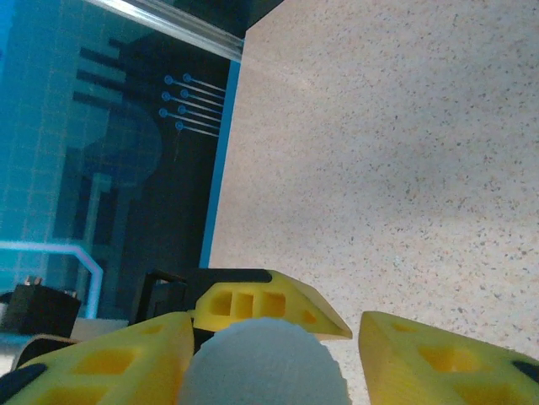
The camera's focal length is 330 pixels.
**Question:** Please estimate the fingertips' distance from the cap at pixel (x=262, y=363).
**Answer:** 15 mm

